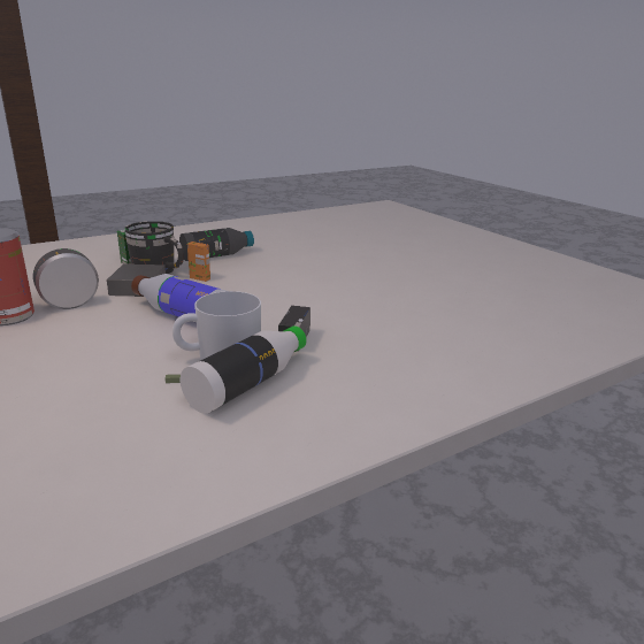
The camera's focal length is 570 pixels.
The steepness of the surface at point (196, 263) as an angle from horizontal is 90 degrees.
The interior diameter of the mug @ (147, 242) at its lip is 75 millimeters.
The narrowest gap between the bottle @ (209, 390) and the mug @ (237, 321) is 6 millimeters.
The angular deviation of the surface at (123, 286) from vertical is 0 degrees.
